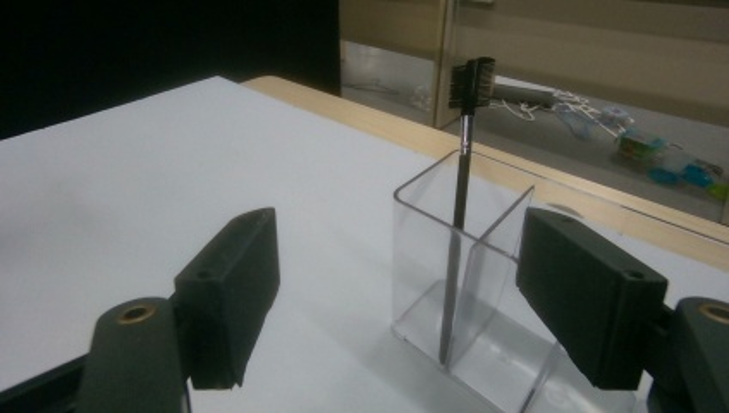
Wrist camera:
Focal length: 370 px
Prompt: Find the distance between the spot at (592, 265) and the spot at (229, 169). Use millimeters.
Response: 358 millimeters

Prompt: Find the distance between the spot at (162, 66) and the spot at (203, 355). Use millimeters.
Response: 1031 millimeters

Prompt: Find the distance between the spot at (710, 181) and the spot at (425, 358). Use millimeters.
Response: 1754 millimeters

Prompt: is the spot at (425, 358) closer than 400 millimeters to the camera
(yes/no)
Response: yes

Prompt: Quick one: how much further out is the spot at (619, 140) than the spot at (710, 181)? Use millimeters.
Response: 222 millimeters

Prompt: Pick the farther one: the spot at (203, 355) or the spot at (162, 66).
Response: the spot at (162, 66)

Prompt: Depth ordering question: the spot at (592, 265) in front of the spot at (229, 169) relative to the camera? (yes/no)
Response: yes

